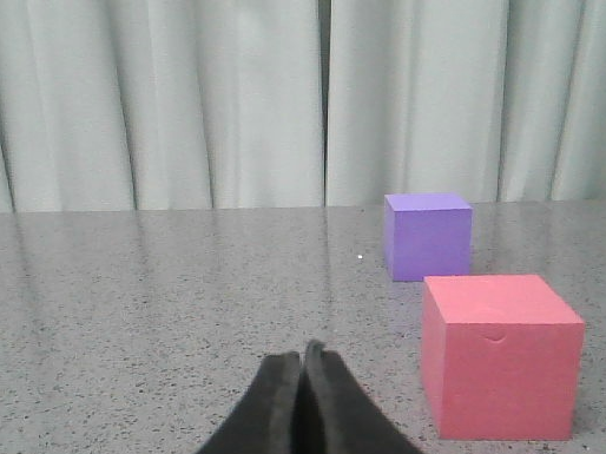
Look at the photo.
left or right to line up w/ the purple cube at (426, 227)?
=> right
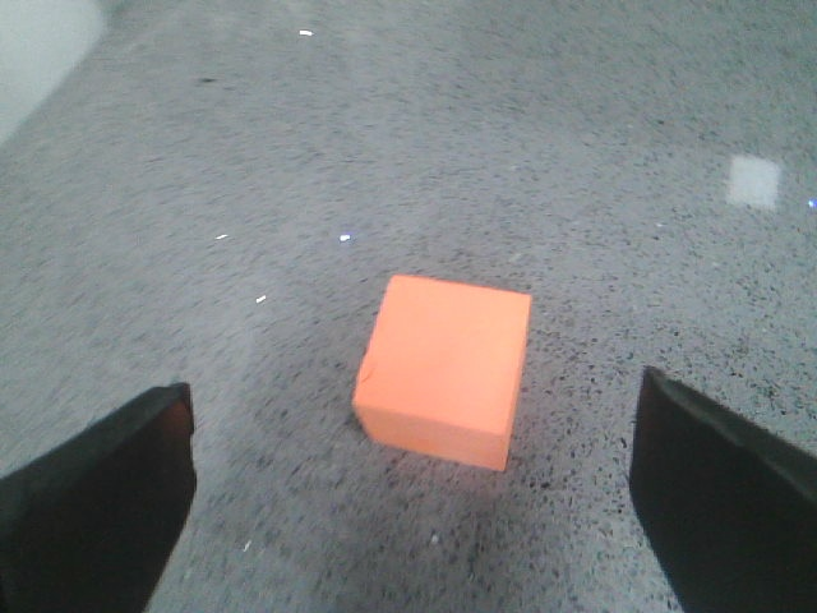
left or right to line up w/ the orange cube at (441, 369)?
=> right
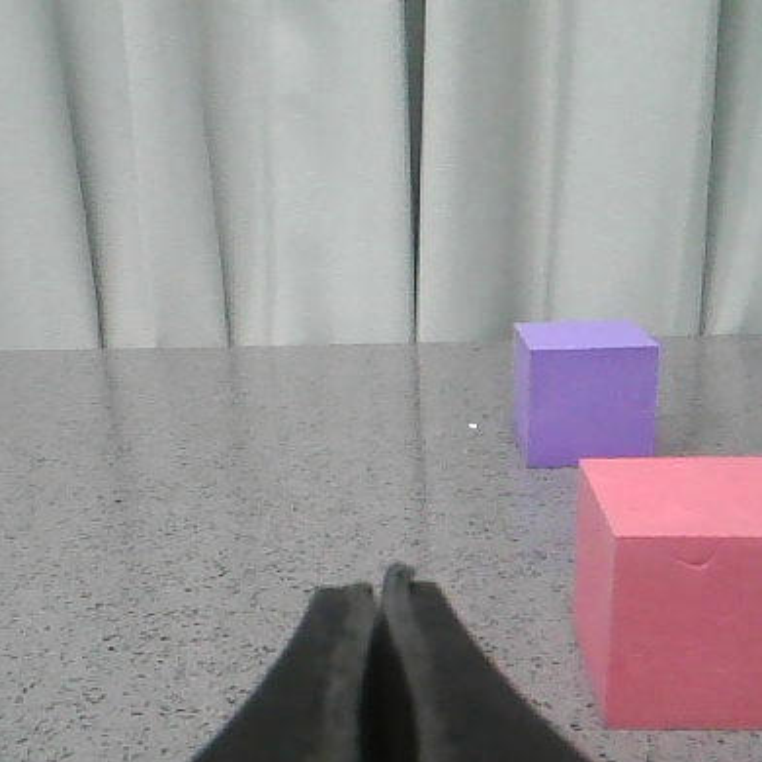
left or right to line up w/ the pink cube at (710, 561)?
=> right
